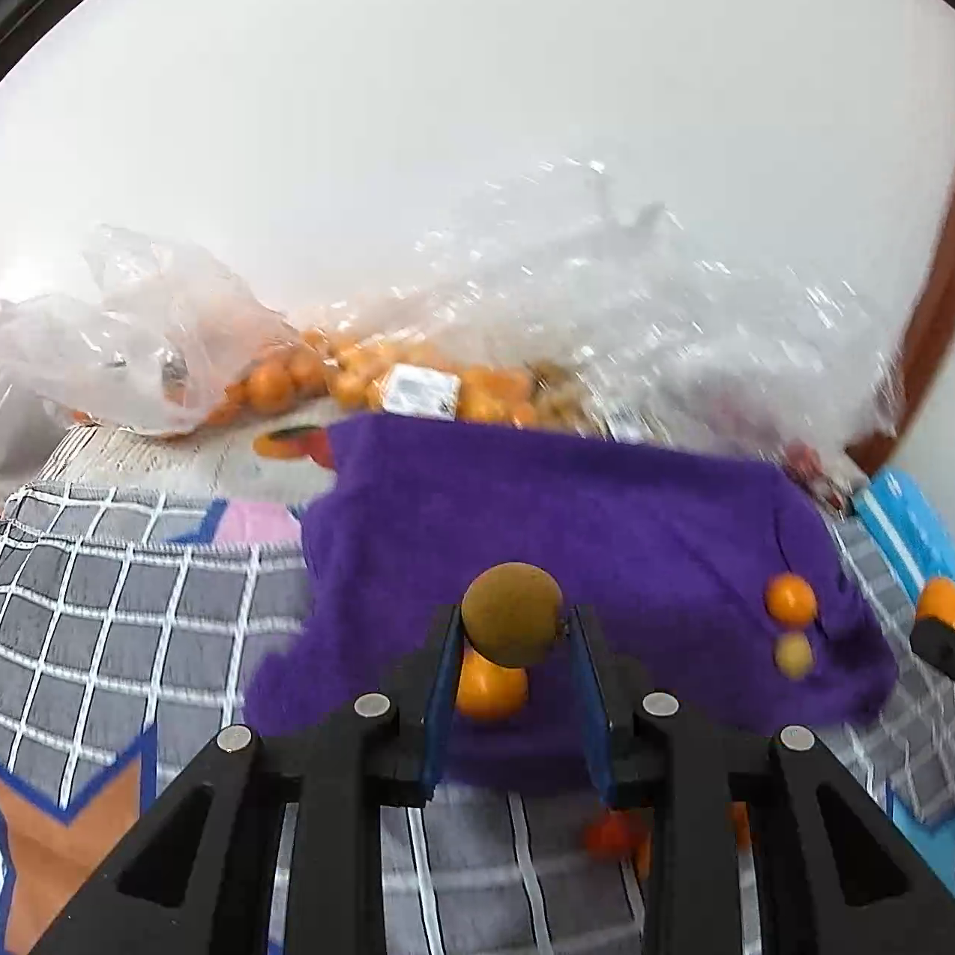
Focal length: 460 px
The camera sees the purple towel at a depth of 299 millimeters.
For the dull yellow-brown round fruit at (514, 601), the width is 25 millimeters.
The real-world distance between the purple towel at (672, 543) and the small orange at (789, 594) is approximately 88 millimeters.
